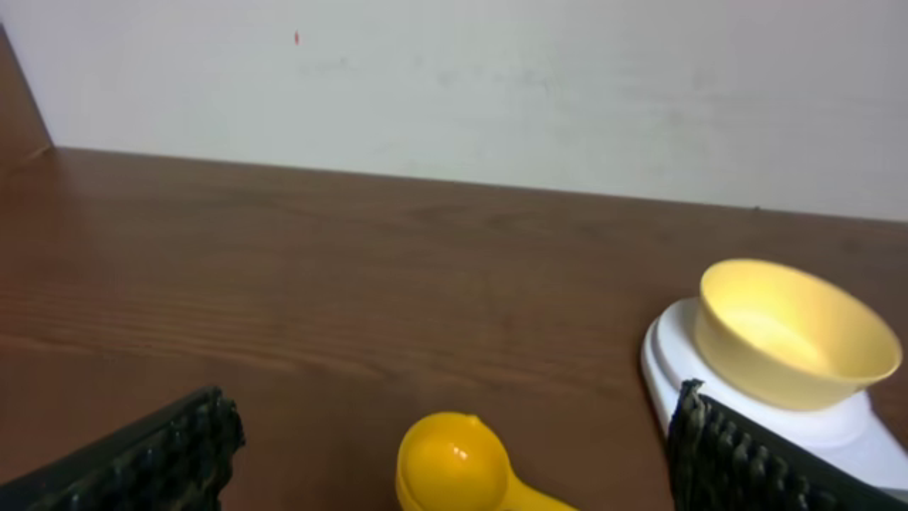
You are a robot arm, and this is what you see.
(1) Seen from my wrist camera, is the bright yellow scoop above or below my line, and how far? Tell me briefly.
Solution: A correction of 0.165 metres down.
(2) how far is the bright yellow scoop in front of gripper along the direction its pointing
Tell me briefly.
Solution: Something like 0.117 metres.
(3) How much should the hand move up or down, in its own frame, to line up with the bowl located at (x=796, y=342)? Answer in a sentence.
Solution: For the arm to point straight at the bowl located at (x=796, y=342), its up/down shift in the gripper frame is 0.137 metres down.
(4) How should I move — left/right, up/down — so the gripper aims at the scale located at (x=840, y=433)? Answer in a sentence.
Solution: 0.244 metres to the right and 0.158 metres down should do it.
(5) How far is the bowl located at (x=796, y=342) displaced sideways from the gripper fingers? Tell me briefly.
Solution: Best guess: 0.254 metres to the right.
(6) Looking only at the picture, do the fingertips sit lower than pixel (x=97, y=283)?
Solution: Yes.
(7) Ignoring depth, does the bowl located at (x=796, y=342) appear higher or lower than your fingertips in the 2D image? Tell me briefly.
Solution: The bowl located at (x=796, y=342) is higher in the 2D image.
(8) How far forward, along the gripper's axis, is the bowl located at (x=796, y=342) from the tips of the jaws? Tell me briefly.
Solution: Estimated 0.209 metres.
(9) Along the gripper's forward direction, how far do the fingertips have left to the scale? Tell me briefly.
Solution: 0.141 metres more.
